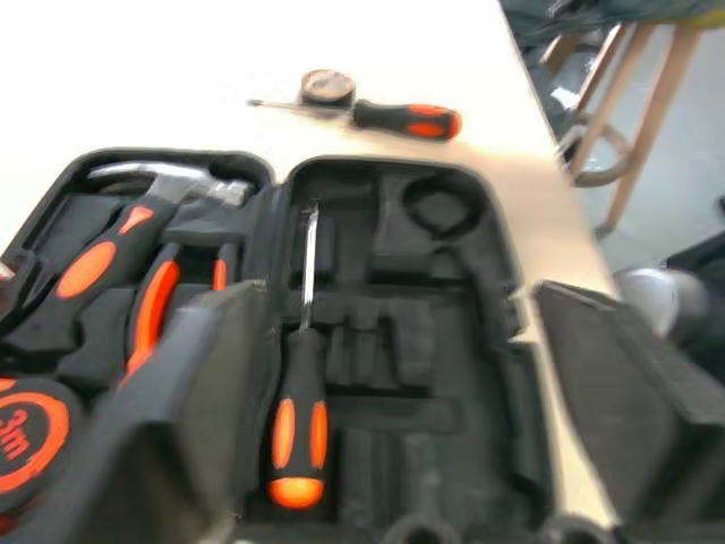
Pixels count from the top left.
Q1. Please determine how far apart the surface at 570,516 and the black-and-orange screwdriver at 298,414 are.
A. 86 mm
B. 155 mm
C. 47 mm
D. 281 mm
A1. B.

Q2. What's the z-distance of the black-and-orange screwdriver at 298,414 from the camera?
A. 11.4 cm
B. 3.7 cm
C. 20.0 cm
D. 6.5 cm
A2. C.

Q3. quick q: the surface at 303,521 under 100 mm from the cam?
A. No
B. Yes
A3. A.

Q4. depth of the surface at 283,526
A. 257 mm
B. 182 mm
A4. B.

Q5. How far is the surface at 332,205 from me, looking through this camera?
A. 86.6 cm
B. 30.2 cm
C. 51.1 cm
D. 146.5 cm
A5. B.

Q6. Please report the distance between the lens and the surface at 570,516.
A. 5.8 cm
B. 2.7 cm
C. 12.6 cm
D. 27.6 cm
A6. A.

